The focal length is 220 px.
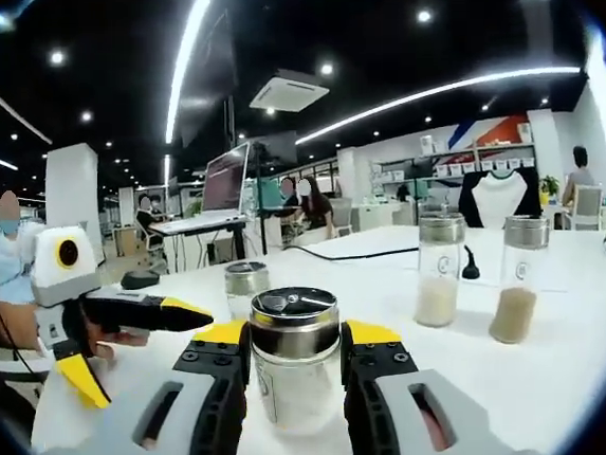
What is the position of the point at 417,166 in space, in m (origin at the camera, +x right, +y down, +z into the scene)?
(1.838, -0.963, 3.162)

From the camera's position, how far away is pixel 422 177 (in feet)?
10.273

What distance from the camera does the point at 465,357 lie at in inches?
5.48

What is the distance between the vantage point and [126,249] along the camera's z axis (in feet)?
12.907

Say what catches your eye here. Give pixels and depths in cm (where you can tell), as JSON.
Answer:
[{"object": "seasoning bottle", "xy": [293, 376], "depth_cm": 8.8}, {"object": "white table", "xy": [552, 381]}]

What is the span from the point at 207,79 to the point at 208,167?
394mm

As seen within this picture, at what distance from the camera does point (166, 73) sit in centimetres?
197.9

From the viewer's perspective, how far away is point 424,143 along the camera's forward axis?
4154 millimetres

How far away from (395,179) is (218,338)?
529.3cm

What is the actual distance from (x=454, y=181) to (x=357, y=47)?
3.250 meters

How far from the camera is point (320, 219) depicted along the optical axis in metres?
2.316

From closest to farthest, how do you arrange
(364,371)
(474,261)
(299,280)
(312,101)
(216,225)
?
(364,371)
(474,261)
(299,280)
(216,225)
(312,101)

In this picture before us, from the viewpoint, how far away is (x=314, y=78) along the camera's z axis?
261.9 cm

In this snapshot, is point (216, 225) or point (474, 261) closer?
point (474, 261)

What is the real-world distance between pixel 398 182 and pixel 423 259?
16.694 feet

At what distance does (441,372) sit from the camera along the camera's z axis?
0.435 ft

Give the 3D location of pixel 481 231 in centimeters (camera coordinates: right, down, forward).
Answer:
(69.8, 1.9, 66.7)

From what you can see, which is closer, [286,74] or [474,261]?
[474,261]
